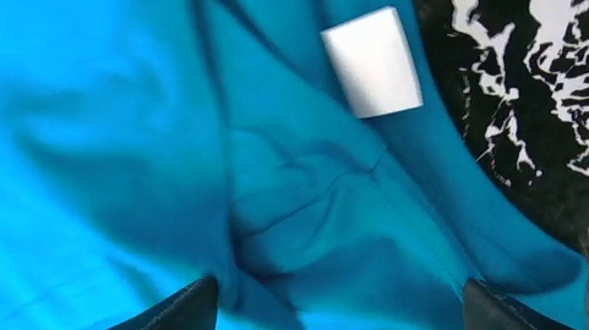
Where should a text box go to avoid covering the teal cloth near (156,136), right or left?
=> Right.
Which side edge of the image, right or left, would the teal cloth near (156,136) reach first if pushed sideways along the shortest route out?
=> Left.
